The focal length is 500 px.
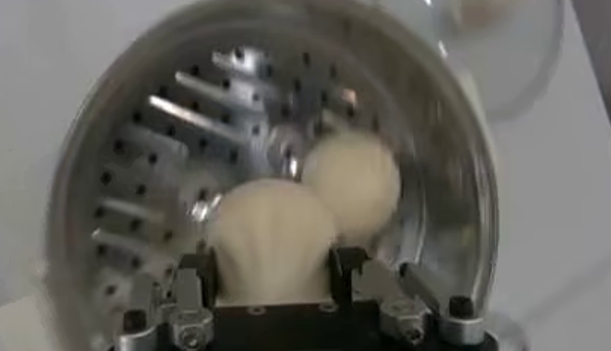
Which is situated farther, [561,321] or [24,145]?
[561,321]

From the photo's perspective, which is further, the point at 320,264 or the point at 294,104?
the point at 294,104

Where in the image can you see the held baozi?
(267, 237)

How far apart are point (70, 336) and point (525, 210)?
585 millimetres

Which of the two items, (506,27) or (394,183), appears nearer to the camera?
(394,183)

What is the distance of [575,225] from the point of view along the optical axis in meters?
0.716

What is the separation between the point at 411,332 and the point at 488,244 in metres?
0.240

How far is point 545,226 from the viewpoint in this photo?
0.694 metres

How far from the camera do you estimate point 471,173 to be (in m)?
0.381

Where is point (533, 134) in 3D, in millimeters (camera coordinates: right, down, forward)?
(292, -54, 676)

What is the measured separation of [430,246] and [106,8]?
36.5 cm

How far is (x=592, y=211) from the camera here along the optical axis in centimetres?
72.7

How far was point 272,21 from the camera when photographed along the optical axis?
34.3 centimetres

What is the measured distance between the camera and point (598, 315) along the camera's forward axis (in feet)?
2.101

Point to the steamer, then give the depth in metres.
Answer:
(86, 199), 0.315 metres

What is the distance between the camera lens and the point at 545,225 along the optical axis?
694mm

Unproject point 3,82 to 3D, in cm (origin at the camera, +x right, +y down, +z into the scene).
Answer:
(-27.2, -8.4, 41.5)

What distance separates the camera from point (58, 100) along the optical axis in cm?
43.7

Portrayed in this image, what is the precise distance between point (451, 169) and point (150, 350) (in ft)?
0.999
